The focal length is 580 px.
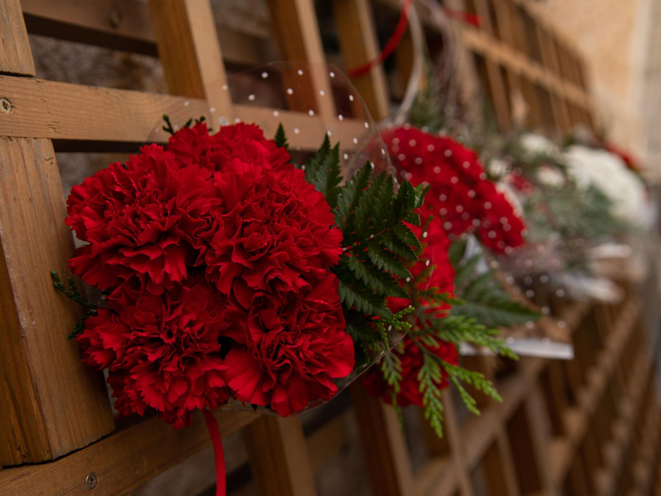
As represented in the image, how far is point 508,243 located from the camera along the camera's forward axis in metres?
0.76

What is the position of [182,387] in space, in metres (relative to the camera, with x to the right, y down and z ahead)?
(-0.10, 0.09, 0.39)

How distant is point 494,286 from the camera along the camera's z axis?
0.66 metres

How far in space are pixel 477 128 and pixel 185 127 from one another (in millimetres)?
804

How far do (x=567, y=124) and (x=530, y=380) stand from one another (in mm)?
1364

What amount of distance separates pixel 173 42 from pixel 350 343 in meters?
0.40

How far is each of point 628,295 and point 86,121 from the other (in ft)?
8.89

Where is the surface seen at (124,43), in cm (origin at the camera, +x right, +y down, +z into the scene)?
(-25, -25, 70)

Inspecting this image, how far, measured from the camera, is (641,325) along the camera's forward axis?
10.1ft

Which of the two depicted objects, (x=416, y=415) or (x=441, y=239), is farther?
(x=416, y=415)

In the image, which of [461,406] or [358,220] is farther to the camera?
[461,406]

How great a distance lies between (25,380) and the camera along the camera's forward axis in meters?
0.42

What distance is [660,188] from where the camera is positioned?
3.19m

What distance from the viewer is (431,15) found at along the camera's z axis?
1209 mm

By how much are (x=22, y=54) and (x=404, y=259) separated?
0.34 meters

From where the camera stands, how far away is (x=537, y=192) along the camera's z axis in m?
1.18

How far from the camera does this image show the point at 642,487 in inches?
88.4

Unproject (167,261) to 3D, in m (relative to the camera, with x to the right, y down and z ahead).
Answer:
(-0.11, 0.01, 0.39)

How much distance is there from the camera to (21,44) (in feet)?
1.51

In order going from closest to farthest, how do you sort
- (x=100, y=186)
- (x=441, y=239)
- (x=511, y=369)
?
(x=100, y=186)
(x=441, y=239)
(x=511, y=369)

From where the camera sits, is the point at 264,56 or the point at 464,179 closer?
the point at 464,179

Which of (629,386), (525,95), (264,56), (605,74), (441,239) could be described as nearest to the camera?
(441,239)

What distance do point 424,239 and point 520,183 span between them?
68 centimetres
